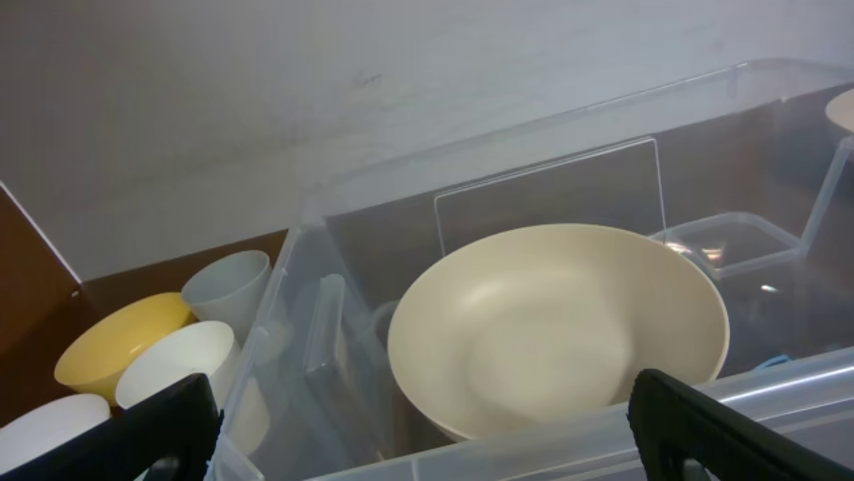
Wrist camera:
Measured left/right from the fingertips, the yellow bowl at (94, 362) sits 0.313 m to the left.
To be level with the yellow bowl, the gripper must still advance 0.239 m.
